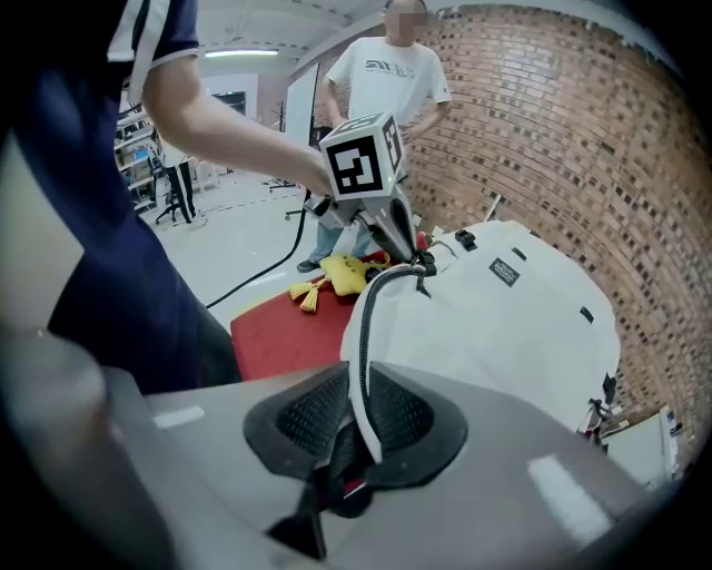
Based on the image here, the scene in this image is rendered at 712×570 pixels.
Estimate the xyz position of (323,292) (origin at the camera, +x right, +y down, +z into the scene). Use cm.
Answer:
(-5.3, 1.8, 23.6)

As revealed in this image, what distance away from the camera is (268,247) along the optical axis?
152.5cm

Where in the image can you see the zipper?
(365, 324)

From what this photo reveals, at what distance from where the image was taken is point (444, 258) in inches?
10.14

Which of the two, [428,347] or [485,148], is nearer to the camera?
[428,347]

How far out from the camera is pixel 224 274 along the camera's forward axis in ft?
4.012

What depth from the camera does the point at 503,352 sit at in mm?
139

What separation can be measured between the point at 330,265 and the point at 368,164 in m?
0.156

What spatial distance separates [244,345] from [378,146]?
26.1cm

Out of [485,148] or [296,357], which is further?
[485,148]

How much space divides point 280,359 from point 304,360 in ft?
0.092

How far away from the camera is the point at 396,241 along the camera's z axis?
0.737 feet

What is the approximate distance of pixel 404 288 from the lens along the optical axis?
8.36 inches

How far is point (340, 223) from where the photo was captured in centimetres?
21.7

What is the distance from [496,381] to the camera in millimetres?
122

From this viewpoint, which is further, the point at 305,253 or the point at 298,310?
the point at 305,253

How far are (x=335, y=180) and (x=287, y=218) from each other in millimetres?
2037

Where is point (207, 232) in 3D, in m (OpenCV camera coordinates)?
(-1.869, -0.579, 1.597)
